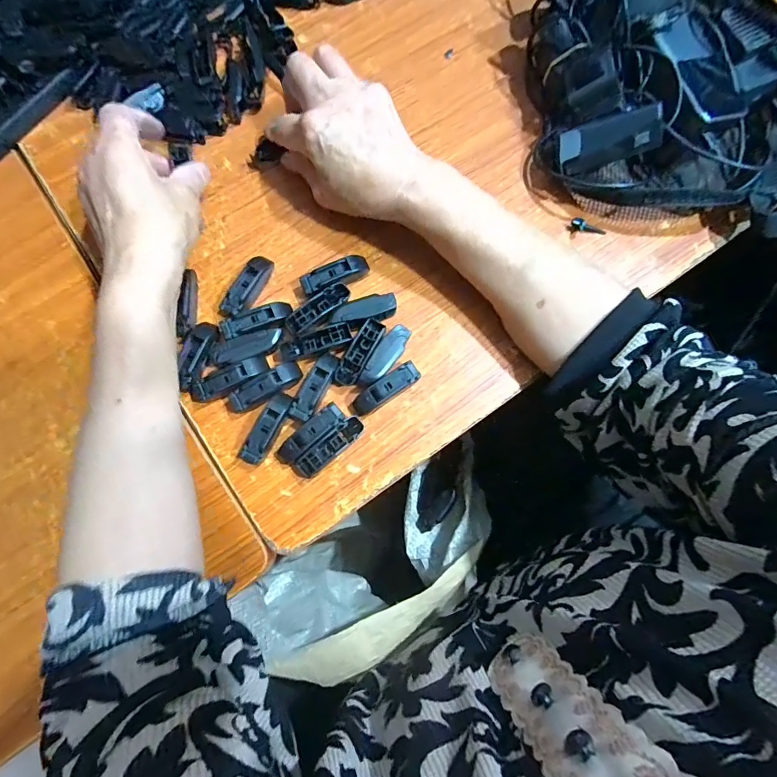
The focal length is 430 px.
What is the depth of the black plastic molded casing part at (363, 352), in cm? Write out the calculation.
Opposite edges: (377, 321), (340, 385)
Actual span ~ 5.8 cm
Span in pixels = sqrt((377 - 340)**2 + (385 - 321)**2) = 74 px
Depth = focal length * actual span / span in pixels = 430 * 5.8 / 74 = 33.7 cm
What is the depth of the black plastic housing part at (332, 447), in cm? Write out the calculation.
Opposite edges: (297, 474), (360, 420)
Actual span ~ 6.1 cm
Span in pixels = sqrt((360 - 297)**2 + (474 - 420)**2) = 83 px
Depth = focal length * actual span / span in pixels = 430 * 6.1 / 83 = 31.6 cm
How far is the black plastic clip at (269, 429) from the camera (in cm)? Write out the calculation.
Opposite edges: (285, 393), (248, 463)
Actual span ~ 5.9 cm
Span in pixels = sqrt((285 - 248)**2 + (463 - 393)**2) = 79 px
Depth = focal length * actual span / span in pixels = 430 * 5.9 / 79 = 32.1 cm
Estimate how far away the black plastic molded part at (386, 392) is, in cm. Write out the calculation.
Opposite edges: (353, 410), (416, 369)
Actual span ~ 5.7 cm
Span in pixels = sqrt((416 - 353)**2 + (410 - 369)**2) = 75 px
Depth = focal length * actual span / span in pixels = 430 * 5.7 / 75 = 32.7 cm
